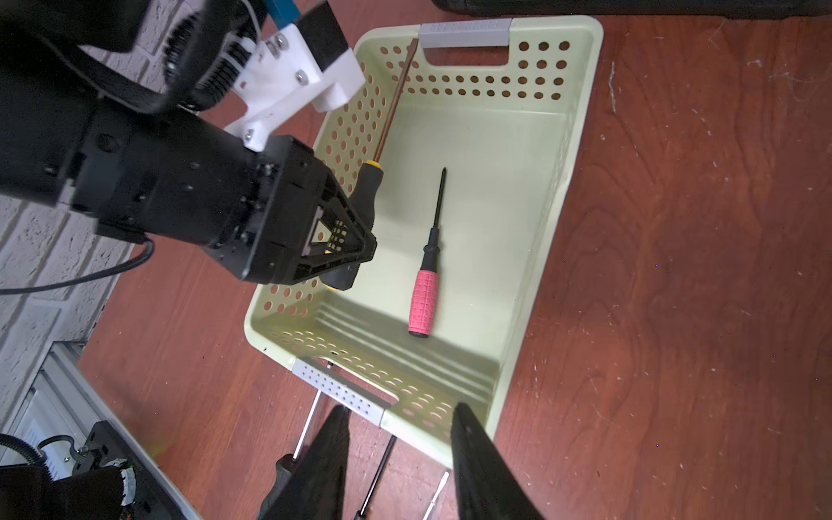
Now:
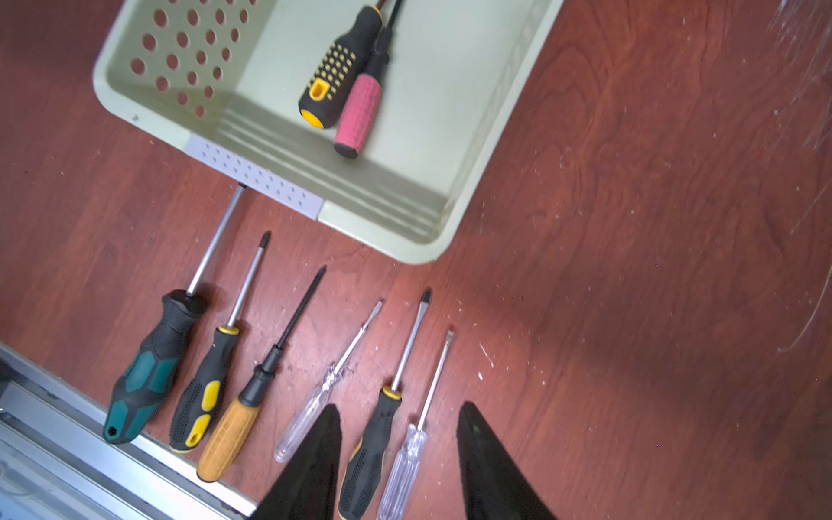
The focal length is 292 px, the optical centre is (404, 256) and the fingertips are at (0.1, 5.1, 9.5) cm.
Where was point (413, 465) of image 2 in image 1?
out of view
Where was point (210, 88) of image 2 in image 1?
[310, 294]
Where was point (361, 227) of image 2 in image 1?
[416, 437]
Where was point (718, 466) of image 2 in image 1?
out of view
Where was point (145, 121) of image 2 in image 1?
[270, 350]
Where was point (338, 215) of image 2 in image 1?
[396, 424]
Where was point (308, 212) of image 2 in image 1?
[373, 419]
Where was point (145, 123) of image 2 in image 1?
[270, 351]
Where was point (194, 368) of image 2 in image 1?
out of view
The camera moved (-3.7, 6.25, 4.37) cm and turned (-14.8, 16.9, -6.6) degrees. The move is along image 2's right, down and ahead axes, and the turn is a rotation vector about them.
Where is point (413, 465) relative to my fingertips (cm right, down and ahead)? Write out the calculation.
In image 1: out of view, so can't triangulate
Estimated depth: about 21.2 cm
Right of the camera: about 0.7 cm
Down from the camera: about 14.2 cm
Offset = (right, down, depth) - fingertips = (0.7, 14.2, 21.2) - (0.1, 5.1, 9.5) = (0.6, 9.1, 11.7) cm
Would closing now pinch that exact spot? no
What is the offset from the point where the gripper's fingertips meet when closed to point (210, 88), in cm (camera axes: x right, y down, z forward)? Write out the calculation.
In image 1: (310, 294)
Lens distortion: small, but non-square pixels can throw off triangulation
Estimated depth: about 22.3 cm
Right of the camera: about -14.8 cm
Down from the camera: about -12.0 cm
Offset = (right, down, depth) - fingertips = (-14.8, -12.0, 22.3) - (0.1, 5.1, 9.5) = (-14.9, -17.1, 12.8) cm
Would closing now pinch that exact spot? no
